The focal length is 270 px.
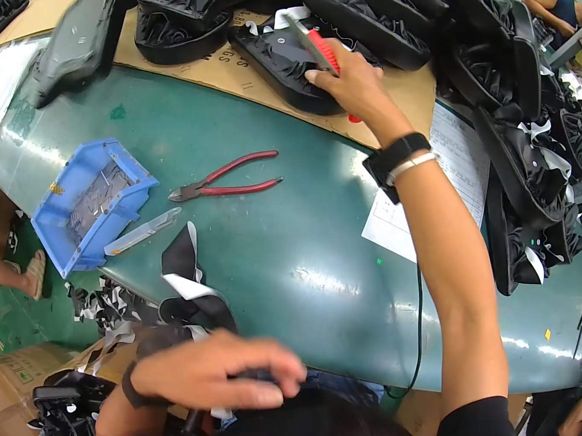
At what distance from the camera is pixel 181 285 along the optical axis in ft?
0.99

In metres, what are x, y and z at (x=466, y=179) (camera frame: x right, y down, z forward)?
(0.308, -0.067, 0.388)

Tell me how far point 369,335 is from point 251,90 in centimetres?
39.8

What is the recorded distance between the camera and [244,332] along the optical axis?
323 millimetres

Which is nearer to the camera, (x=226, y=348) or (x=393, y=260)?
(x=226, y=348)

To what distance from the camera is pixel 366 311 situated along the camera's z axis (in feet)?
1.13

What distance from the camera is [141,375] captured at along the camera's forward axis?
0.18m

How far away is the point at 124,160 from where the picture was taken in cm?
30.5

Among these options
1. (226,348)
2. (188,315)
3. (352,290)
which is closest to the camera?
(226,348)

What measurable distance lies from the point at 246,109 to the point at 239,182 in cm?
11.4

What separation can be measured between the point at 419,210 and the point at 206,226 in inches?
10.22

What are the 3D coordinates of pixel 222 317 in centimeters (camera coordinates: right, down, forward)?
(-8.3, 12.2, 30.3)

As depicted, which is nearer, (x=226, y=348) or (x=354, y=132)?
(x=226, y=348)

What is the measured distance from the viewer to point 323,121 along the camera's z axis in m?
0.36

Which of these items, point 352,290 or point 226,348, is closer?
point 226,348

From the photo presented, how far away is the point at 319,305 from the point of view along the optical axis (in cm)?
33.7

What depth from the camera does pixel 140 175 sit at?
304 mm

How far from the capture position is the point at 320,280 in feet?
1.12

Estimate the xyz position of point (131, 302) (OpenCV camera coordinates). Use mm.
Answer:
(-563, 300, 782)

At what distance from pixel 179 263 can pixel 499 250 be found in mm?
494

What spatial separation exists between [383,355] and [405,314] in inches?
2.73

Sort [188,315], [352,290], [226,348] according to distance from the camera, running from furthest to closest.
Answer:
1. [352,290]
2. [188,315]
3. [226,348]

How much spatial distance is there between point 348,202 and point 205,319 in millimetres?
248
